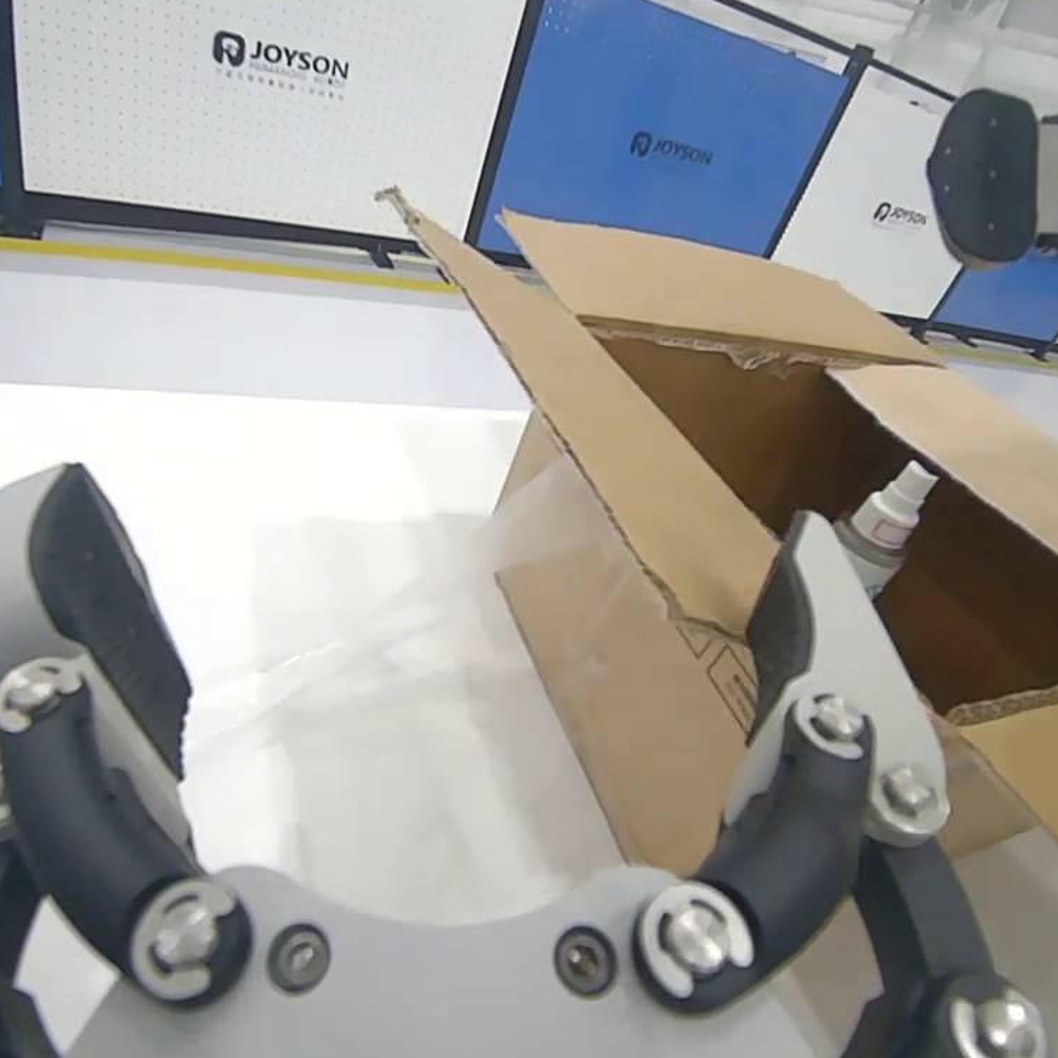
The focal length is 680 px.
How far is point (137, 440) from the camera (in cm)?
42.9
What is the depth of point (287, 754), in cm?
29.3
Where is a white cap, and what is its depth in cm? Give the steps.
Position in the image: (884, 520)
Opposite edges: (871, 541), (919, 464)
Size in the image = sqrt((919 - 871)**2 + (541 - 464)**2) = 91 px
Physical size ~ 4.6 cm
Distance from the camera = focal length * physical size / size in the image = 680 * 4.6 / 91 = 34.4 cm
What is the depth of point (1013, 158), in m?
0.222
